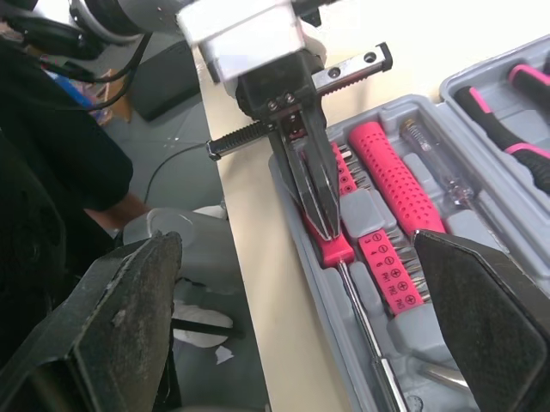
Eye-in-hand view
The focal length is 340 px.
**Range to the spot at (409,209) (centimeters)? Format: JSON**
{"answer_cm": 19.2}

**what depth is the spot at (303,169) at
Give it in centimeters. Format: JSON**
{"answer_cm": 19.5}

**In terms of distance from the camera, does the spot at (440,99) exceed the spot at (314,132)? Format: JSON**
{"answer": true}

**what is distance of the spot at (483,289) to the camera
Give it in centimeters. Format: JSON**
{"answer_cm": 6.8}

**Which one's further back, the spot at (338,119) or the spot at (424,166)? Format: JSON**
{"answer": "spot at (338,119)"}

